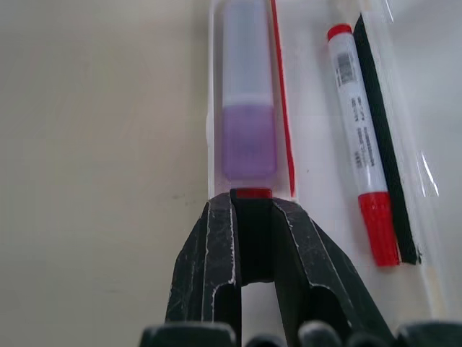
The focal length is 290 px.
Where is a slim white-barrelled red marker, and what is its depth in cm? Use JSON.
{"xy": [361, 150], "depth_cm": 14.2}
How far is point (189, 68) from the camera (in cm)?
16.5
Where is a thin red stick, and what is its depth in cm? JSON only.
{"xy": [283, 97], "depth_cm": 15.5}
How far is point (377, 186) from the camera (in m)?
0.133
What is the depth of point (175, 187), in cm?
14.2
